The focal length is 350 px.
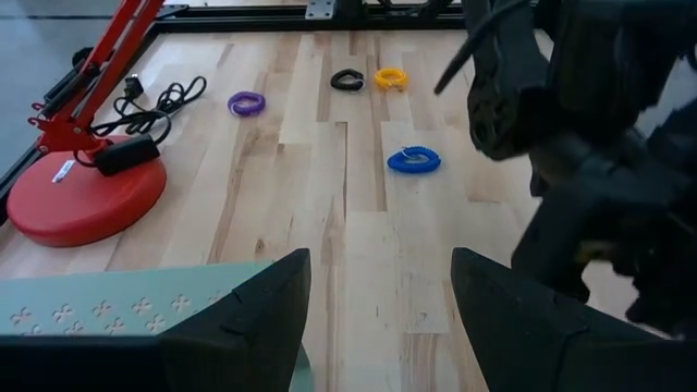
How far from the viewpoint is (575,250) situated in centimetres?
14.0

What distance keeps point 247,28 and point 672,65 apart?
65.4 centimetres

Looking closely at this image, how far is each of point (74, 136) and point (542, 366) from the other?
43.6 cm

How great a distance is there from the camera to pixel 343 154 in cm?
43.2

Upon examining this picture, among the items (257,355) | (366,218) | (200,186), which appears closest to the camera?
(257,355)

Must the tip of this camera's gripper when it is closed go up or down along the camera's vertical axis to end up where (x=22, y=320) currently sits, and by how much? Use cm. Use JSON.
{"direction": "down", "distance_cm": 3.0}

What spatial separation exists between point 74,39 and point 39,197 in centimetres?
323.7

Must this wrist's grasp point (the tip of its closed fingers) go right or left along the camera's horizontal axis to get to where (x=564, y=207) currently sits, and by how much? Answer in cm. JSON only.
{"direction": "right", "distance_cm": 7.6}

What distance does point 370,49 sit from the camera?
608mm

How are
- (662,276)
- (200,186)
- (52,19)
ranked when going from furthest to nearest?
(52,19) → (200,186) → (662,276)

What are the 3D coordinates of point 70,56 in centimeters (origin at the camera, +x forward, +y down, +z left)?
(254.8, -104.7, 205.5)

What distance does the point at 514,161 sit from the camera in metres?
0.419

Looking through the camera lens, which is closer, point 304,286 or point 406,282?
point 304,286

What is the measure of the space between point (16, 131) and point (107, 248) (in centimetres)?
237.5

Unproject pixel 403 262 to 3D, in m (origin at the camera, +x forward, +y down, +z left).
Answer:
(0.331, 0.060, -0.049)

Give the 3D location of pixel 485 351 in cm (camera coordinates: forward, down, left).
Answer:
(8.6, 3.7, -3.3)

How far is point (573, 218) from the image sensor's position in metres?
0.137

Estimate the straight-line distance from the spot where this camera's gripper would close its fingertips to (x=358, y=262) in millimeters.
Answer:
226

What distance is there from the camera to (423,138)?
17.69 inches

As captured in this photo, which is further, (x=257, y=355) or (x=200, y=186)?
(x=200, y=186)

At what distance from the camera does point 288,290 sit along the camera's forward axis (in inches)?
3.06

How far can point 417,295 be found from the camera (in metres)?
0.309

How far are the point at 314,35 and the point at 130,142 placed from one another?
401 millimetres

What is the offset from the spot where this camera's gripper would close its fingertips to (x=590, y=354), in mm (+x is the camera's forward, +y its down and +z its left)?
(-55, 5, -27)

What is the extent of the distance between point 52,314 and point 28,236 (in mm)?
277

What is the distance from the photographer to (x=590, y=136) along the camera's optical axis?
20.5 cm

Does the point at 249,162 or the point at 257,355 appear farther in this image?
the point at 249,162
